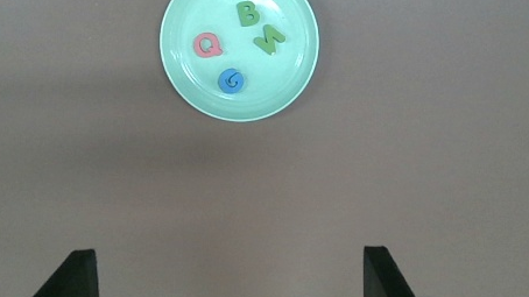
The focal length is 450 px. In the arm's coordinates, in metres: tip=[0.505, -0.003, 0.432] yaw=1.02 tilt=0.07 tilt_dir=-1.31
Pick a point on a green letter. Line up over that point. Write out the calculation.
Green letter: pixel (272, 34)
Going straight down, the gripper lands at: (264, 81)
Offset right in the image ≈ 0.009 m
Offset up in the image ≈ 0.061 m
Image right, in the arm's axes = (cos(yaw), sin(yaw)) = (cos(1.02), sin(1.02)) = (0.523, 0.852)
Image up, in the arm's axes = (-sin(yaw), cos(yaw)) = (-0.852, 0.523)
Move = offset right · image right + offset up · image up = 0.009 · (0.523, 0.852) + 0.061 · (-0.852, 0.523) = (-0.047, 0.040) m
Goal = tip + move = (0.505, -0.003) + (-0.047, 0.040) = (0.458, 0.037) m
Distance to move = √((-0.047)² + 0.040²) = 0.062 m
Lined up before moving (within 0.02 m)? 0.062 ≥ 0.02, so no
